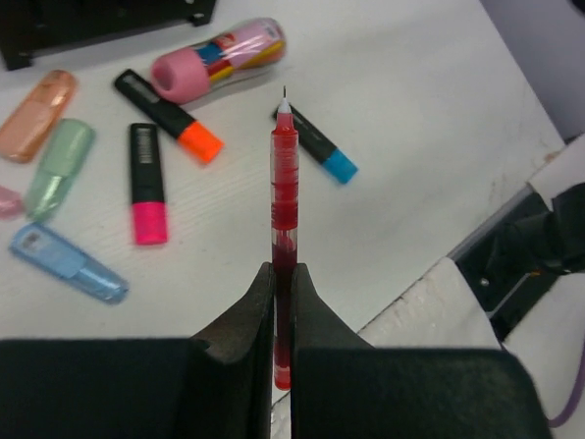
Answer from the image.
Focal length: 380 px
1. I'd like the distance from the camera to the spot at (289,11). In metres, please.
~0.445 metres
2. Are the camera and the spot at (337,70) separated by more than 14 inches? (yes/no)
Yes
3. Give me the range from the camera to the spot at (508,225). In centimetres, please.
~46.4 centimetres
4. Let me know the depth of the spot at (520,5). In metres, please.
~0.598 metres
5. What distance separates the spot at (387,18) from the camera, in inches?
~20.1 inches
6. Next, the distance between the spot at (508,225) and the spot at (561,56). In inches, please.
~12.9 inches
